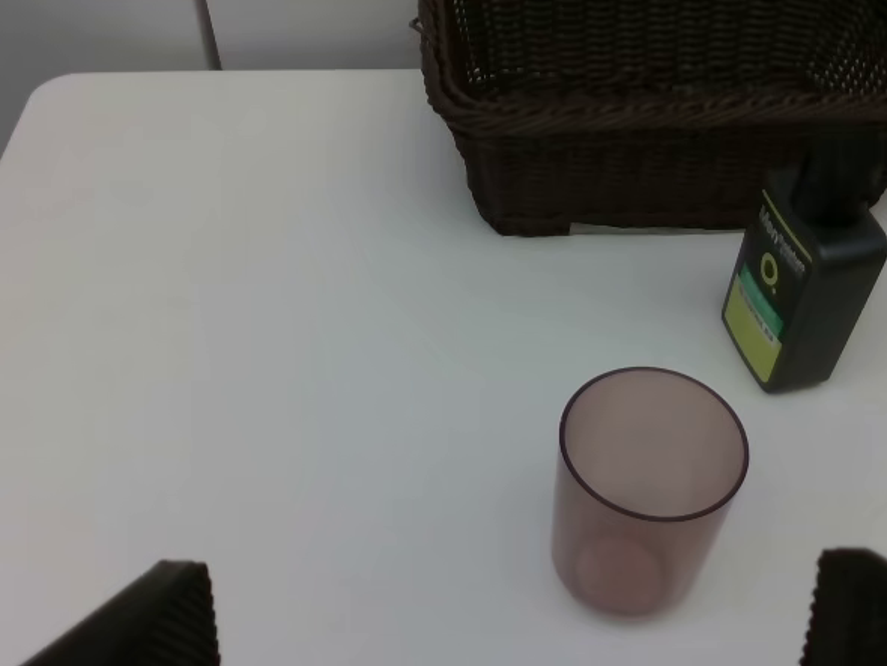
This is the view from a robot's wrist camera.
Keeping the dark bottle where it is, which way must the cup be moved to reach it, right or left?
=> right
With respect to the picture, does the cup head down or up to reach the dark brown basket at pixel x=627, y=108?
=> up
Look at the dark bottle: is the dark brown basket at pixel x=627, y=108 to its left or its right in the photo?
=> left
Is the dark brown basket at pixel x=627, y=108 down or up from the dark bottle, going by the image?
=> up
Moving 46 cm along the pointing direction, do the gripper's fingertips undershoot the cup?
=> No.
